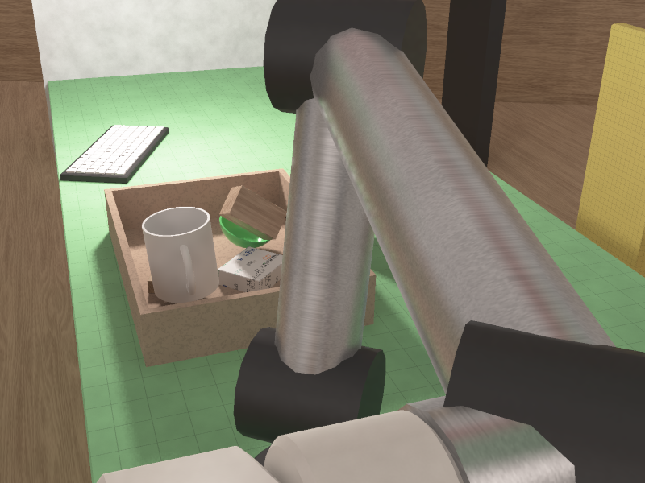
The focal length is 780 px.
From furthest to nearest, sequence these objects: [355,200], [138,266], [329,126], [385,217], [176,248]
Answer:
[138,266]
[176,248]
[355,200]
[329,126]
[385,217]

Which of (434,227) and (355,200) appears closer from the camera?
(434,227)

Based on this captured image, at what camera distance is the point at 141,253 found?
119.8 cm

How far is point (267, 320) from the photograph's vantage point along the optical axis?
971 mm

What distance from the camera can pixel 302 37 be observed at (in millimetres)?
584

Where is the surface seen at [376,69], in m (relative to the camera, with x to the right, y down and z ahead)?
(0.036, -0.115, 0.517)

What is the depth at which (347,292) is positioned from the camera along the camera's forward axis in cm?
63.0

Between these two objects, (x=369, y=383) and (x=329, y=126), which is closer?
(x=329, y=126)

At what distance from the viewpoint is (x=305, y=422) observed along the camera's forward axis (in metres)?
0.635

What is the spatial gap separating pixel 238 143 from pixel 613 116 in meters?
0.971

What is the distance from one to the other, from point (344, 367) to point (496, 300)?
1.047ft

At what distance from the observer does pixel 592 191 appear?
81.96 inches

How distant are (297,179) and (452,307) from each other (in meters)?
0.297

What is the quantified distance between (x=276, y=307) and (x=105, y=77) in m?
1.401

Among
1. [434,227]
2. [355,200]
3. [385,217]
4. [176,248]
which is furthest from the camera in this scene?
[176,248]

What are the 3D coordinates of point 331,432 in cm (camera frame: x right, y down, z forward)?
(0.3, 6.5, 26.5)

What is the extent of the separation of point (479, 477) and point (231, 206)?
0.910 m

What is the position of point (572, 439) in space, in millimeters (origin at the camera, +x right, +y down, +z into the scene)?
(85, 68, 265)

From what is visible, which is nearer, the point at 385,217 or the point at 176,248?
the point at 385,217

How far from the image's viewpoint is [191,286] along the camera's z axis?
3.211 feet

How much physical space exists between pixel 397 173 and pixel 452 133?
51mm

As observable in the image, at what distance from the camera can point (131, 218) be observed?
1.267 metres

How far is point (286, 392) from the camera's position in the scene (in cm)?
63.8
